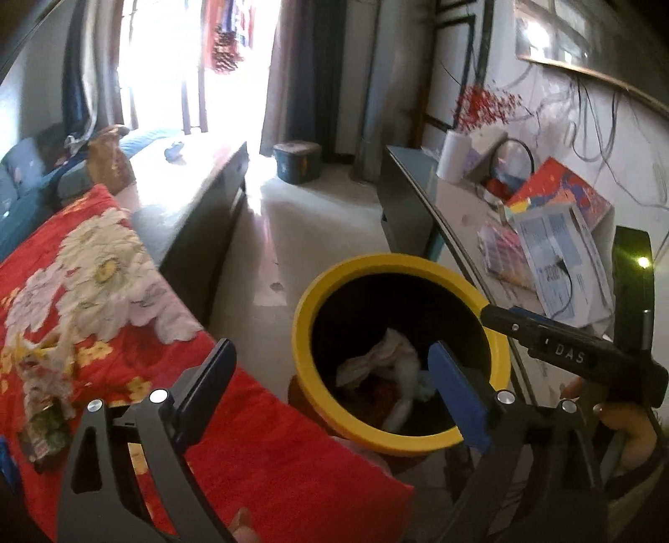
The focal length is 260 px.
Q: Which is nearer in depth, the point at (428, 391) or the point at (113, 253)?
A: the point at (113, 253)
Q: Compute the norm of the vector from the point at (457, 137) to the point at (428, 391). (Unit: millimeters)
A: about 835 millimeters
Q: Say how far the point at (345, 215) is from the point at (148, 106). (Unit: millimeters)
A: about 2274 millimeters
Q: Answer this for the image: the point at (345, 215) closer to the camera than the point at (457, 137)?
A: no
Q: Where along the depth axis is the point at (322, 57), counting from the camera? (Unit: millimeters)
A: about 1307 millimeters
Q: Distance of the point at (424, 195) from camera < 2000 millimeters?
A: yes
